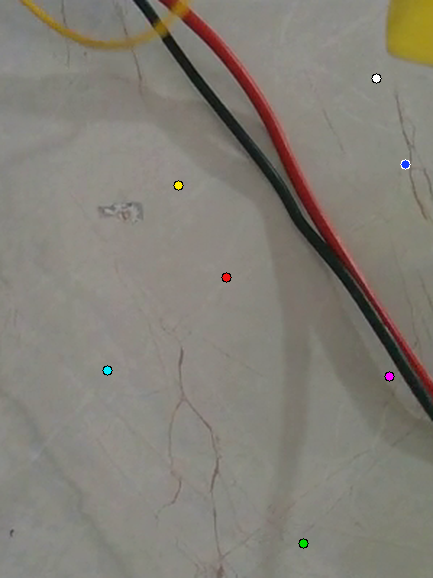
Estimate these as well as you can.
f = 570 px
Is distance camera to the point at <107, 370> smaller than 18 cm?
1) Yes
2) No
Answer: 1) Yes
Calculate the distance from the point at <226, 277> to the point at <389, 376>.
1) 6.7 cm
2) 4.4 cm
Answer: 2) 4.4 cm
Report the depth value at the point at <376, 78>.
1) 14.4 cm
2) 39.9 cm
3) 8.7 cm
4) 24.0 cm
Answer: 1) 14.4 cm
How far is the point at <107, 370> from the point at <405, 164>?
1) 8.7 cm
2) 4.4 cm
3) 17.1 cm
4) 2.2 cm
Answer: 1) 8.7 cm
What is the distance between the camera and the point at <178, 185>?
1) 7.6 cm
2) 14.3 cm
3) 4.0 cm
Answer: 2) 14.3 cm
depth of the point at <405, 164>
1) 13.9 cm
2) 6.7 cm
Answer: 1) 13.9 cm
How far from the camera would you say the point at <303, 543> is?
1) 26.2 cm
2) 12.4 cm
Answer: 2) 12.4 cm
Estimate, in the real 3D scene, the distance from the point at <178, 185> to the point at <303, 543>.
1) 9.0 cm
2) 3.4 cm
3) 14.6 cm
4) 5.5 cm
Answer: 1) 9.0 cm
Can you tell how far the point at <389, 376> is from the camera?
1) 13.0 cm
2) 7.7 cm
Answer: 1) 13.0 cm
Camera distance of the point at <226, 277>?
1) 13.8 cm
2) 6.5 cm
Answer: 1) 13.8 cm
